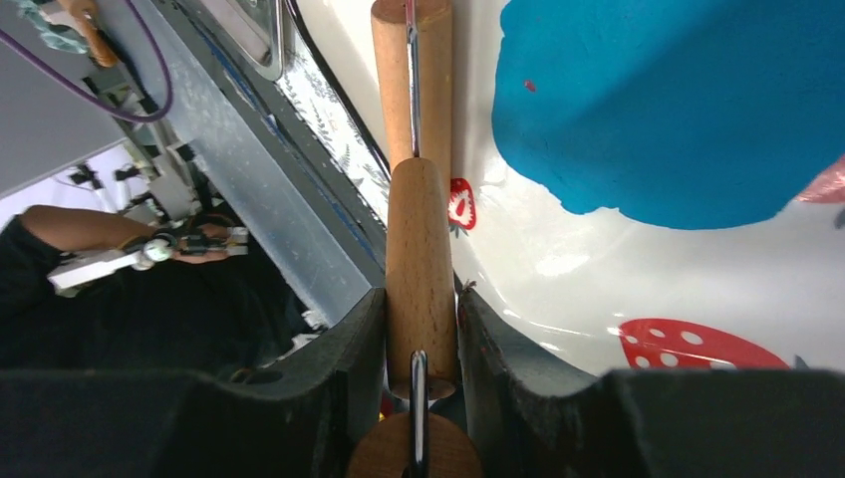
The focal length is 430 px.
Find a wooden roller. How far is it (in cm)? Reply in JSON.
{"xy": [421, 286], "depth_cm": 13.6}
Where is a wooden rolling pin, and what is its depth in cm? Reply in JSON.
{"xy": [432, 39], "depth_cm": 15.9}
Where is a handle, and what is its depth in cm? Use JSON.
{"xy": [104, 52], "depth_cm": 72.9}
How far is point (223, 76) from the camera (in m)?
0.407
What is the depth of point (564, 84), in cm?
14.9
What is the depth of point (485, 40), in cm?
16.3
